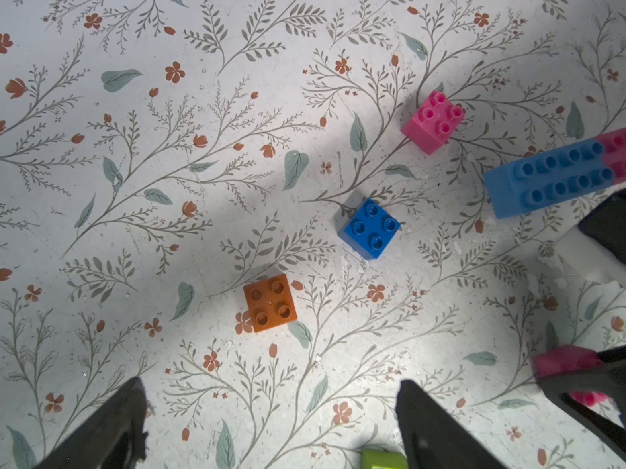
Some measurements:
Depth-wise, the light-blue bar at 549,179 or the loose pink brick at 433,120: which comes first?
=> Looks like the light-blue bar.
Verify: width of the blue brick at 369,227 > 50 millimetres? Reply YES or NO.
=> NO
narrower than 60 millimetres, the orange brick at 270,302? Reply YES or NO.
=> YES
